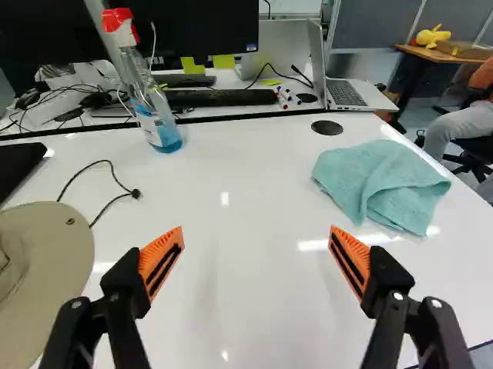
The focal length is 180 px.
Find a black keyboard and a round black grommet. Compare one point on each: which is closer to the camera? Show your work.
Black keyboard: at (222, 98), depth ≈ 63.4 cm
Round black grommet: at (328, 127), depth ≈ 53.8 cm
Comparison: 53.8 < 63.4
Closer: round black grommet
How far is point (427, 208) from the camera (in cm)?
31.6
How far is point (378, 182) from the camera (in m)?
0.318
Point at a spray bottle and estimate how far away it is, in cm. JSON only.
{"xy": [158, 120], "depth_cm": 40.1}
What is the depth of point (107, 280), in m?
0.106
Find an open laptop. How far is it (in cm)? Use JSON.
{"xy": [346, 92], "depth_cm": 68.8}
